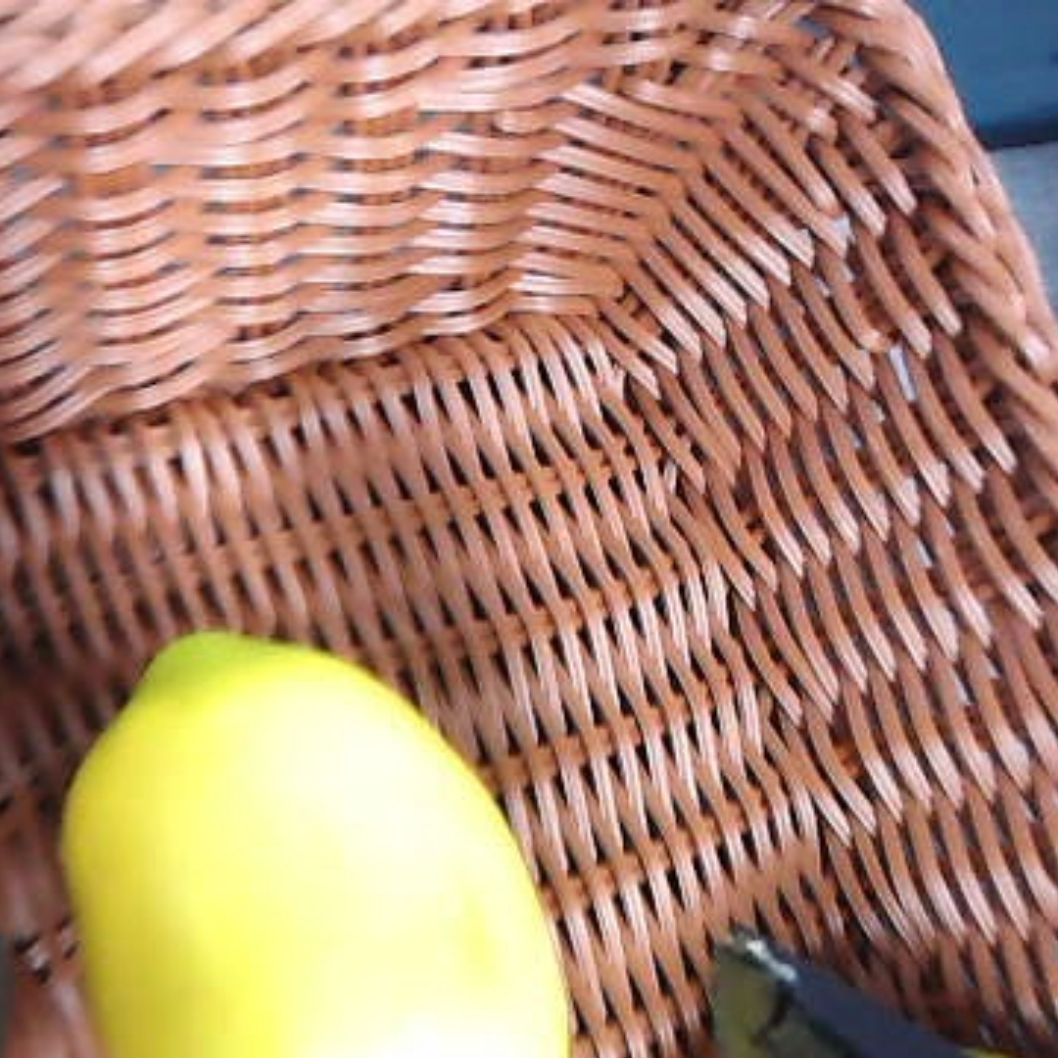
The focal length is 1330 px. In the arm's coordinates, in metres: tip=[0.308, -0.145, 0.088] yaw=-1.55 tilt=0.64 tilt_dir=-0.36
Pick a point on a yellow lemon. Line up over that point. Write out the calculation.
Yellow lemon: pixel (318, 953)
Going straight down, the gripper lands at: (330, 981)
Gap right in the picture ≈ -0.001 m
Gap up in the picture ≈ 0.003 m
Picture right, in the arm's axes = (cos(yaw), sin(yaw)) = (cos(-1.55), sin(-1.55)) = (0.021, -1.000)
Picture up, in the arm's axes = (-sin(yaw), cos(yaw)) = (1.000, 0.021)
Move = gap right · picture right + gap up · picture up = -0.001 · (0.021, -1.000) + 0.003 · (1.000, 0.021) = (0.003, 0.001) m
New position = tip + move = (0.308, -0.145) + (0.003, 0.001) = (0.311, -0.144) m
Length of the move = √(0.003² + 0.001²) = 0.003 m
Lined up already (within 0.02 m)? 0.003 < 0.02, so yes
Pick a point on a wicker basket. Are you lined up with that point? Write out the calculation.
Wicker basket: pixel (639, 442)
Going straight down, the gripper lands at: (330, 981)
Gap right in the picture ≈ 0.068 m
Gap up in the picture ≈ 0.095 m
Picture right, in the arm's axes = (cos(yaw), sin(yaw)) = (cos(-1.55), sin(-1.55)) = (0.021, -1.000)
Picture up, in the arm's axes = (-sin(yaw), cos(yaw)) = (1.000, 0.021)
Move = gap right · picture right + gap up · picture up = 0.068 · (0.021, -1.000) + 0.095 · (1.000, 0.021) = (0.096, -0.066) m
New position = tip + move = (0.308, -0.145) + (0.096, -0.066) = (0.404, -0.211) m
Length of the move = √(0.096² + (-0.066)²) = 0.116 m
Lined up (within 0.02 m)? 0.116 ≥ 0.02, so no
